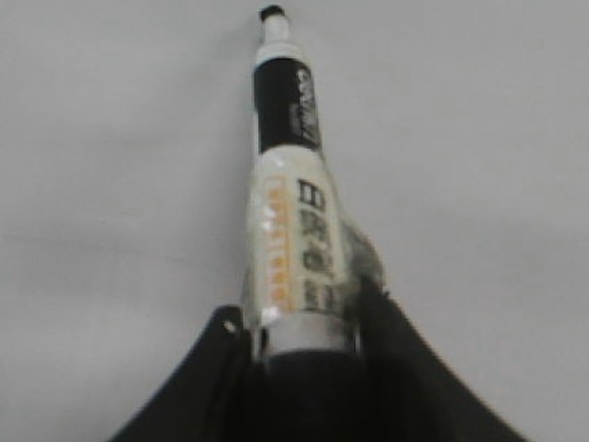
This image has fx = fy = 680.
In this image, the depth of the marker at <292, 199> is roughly 4.7 in.
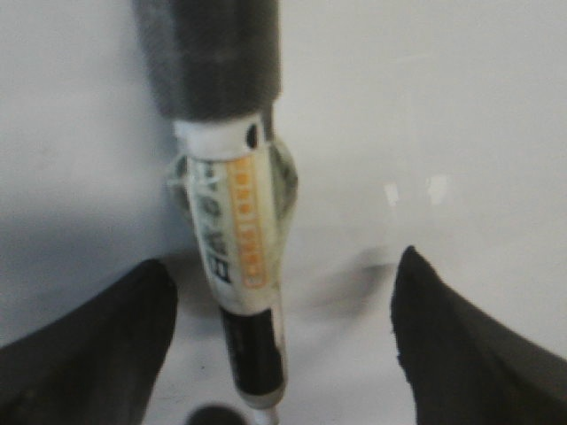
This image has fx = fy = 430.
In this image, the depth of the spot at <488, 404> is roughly 2.9 in.
